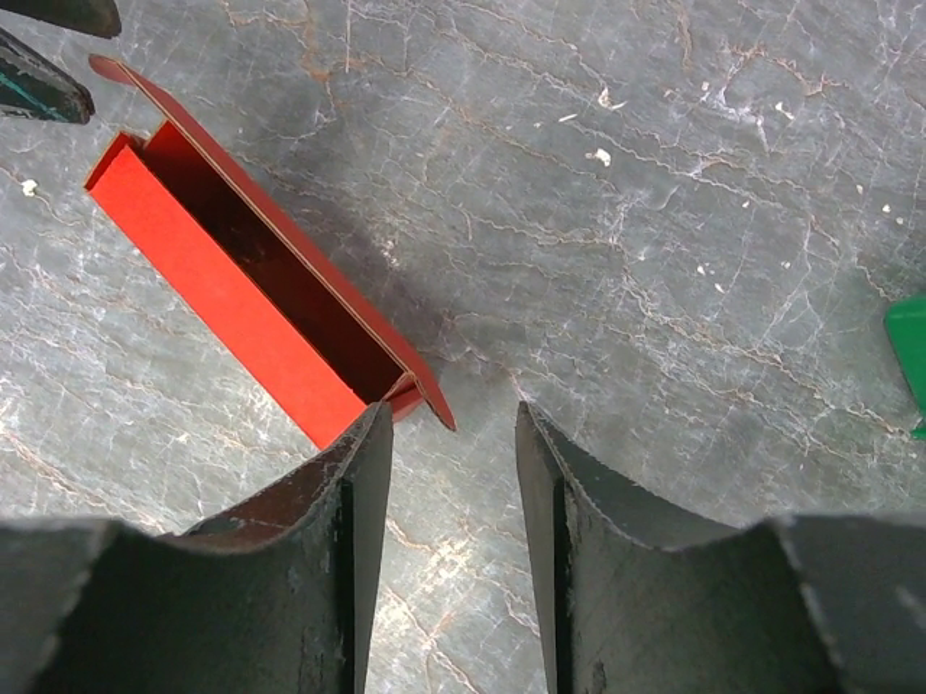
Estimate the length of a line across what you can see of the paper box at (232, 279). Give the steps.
Actual size ≈ 4.5 cm
Edge pixels: (196, 313), (292, 223)
Size in pixels = sqrt((292 - 196)^2 + (313 - 223)^2) = 132 px
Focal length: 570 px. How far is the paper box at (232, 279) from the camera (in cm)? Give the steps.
Depth = focal length * actual size / size in pixels = 570 * 4.5 / 132 = 19.4 cm
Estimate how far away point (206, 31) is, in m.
0.265
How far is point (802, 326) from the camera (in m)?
0.235
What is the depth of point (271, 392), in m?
0.181
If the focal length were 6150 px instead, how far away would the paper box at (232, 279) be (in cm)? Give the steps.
Depth = focal length * actual size / size in pixels = 6150 * 4.5 / 132 = 209.7 cm
